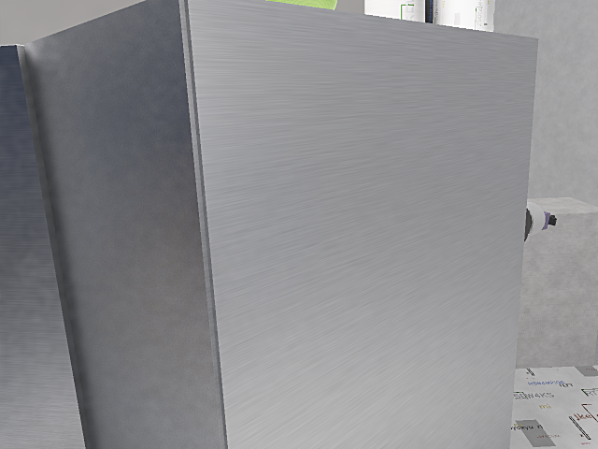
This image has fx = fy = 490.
### Tell me the distance from the camera to the point at column 211, row 205. Measure in cm. Round it.
Estimated at 30 centimeters.

### Tell me the distance from the camera to the point at column 274, row 136. Measure in cm. Round it.
Estimated at 32 centimeters.

### Tell me the distance from the camera to the point at column 51, row 370. Measure in cm. Round it.
Estimated at 52 centimeters.

### Tell me the distance from the camera to the point at column 504, row 218. Measure in cm. Round it.
Estimated at 60 centimeters.

### Tell me the distance from the camera to the point at column 347, row 83. Measure in cm. Round it.
Estimated at 36 centimeters.

